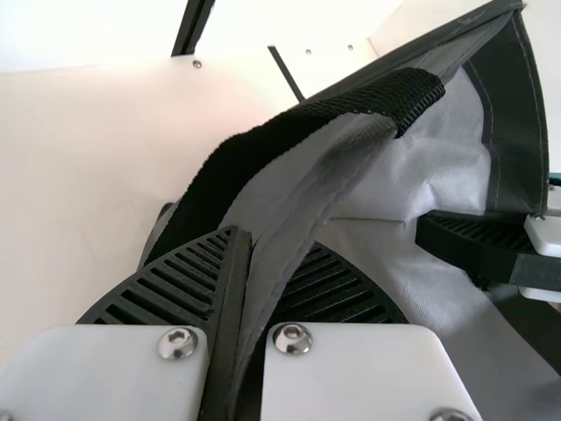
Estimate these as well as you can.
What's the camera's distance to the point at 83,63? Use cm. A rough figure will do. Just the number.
44
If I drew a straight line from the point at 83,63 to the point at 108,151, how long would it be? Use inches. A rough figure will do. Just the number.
5
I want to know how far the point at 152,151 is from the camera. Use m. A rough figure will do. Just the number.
0.45
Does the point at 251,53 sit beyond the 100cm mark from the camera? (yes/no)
no
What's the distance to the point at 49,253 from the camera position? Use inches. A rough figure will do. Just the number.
14
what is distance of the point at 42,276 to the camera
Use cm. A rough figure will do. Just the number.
35
